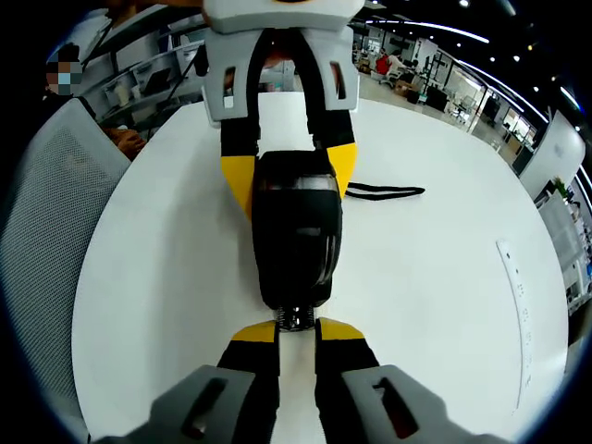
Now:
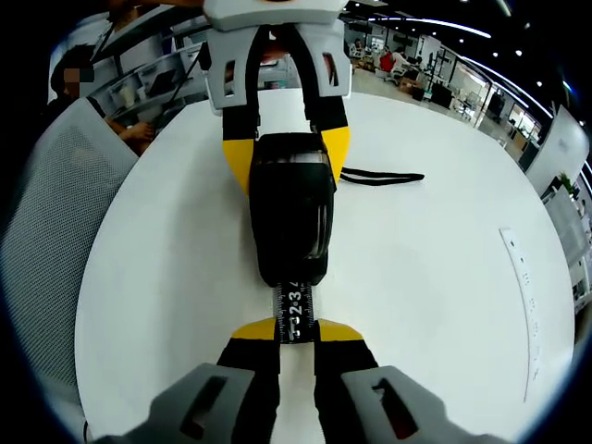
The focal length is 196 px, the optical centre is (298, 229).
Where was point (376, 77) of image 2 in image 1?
[372, 79]
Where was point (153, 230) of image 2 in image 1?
[147, 241]
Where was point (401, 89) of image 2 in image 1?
[397, 91]
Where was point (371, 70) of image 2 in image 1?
[366, 72]
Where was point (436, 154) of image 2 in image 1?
[434, 164]
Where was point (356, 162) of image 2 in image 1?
[357, 174]
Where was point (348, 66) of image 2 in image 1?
[355, 77]
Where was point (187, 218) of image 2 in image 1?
[183, 230]
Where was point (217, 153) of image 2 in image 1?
[213, 155]
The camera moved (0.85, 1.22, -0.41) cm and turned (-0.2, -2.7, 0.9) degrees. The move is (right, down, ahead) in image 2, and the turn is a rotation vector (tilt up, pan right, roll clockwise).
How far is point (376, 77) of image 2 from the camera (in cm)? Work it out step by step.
In image 1: (372, 79)
Lens distortion: too large to triangulate
Depth by eye ≈ 339.3 cm
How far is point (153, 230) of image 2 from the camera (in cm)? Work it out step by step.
In image 1: (147, 241)
Lens distortion: too large to triangulate
Depth by eye ≈ 16.1 cm
